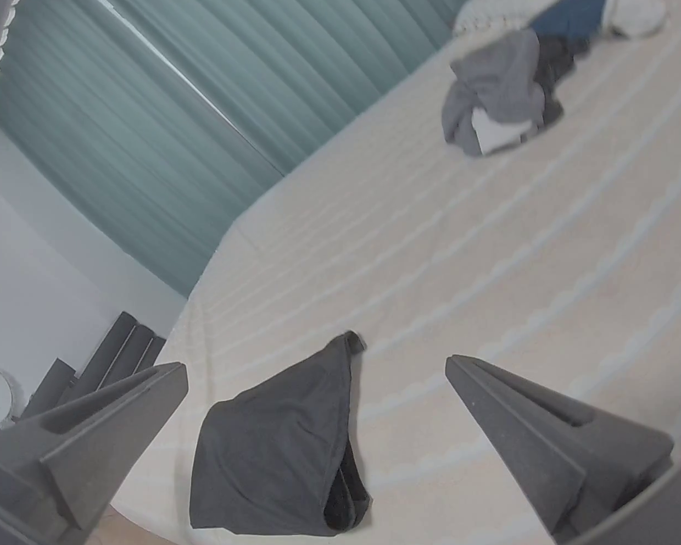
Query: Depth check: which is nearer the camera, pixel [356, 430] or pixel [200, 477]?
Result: Pixel [356, 430].
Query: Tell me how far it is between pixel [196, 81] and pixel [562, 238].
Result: 1836 mm.
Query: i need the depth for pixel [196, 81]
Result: 1295 mm.
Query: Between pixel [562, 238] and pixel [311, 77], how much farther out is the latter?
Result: 1072 mm.
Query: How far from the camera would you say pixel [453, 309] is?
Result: 324 mm.
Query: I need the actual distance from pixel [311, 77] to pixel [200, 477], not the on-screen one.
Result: 1706 mm.
